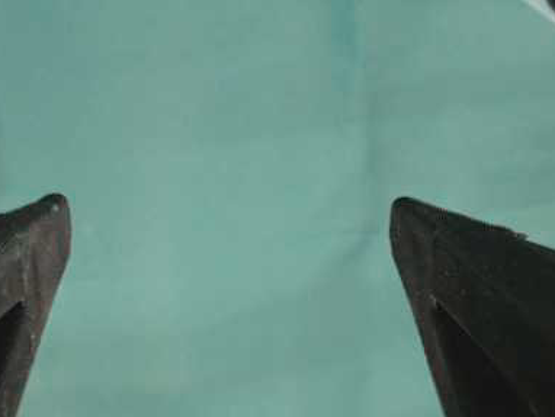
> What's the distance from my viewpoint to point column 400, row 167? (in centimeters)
45.1 cm
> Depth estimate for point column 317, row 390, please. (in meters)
0.510 m
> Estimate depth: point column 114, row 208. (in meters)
0.431 m
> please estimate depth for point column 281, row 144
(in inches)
17.0 in
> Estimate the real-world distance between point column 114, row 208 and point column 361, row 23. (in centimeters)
14.1 cm
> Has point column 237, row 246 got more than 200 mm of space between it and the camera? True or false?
true
